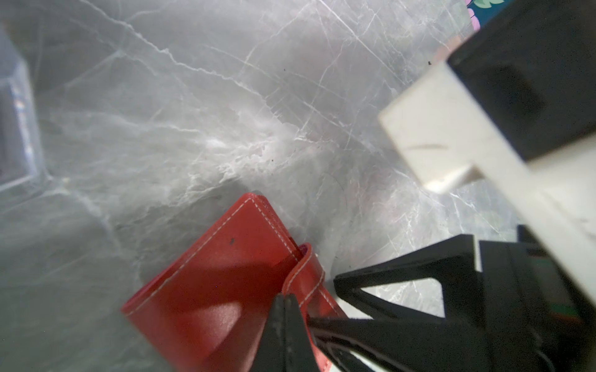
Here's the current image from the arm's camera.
Q1. How far is the point at (101, 167) located from the point at (171, 80), in cm? Digits only.
A1. 5.4

Q2. distance the point at (449, 12) and the point at (192, 91)
Give it in cm. Digits only.
A2. 41.6

Q3. How far are the point at (178, 71) and the point at (154, 259) from each other, in cm? Digits only.
A3. 9.4

Q4. How far back from the lens is the point at (154, 259), in cm? Digits only.
A4. 9.9

Q5. Need depth of the point at (192, 91) from the camera. Give it in cm. Digits only.
A5. 11.8

Q6. Relative to the camera, is the point at (449, 12) farther off than the point at (171, 80)?
A6. Yes.

Q7. Which is the closer of the two, the point at (101, 167) or the point at (178, 71)?
A7. point at (101, 167)

Q8. Estimate the distance between the camera and the point at (233, 318). Give it in cm. Digits only.
A8. 10.2

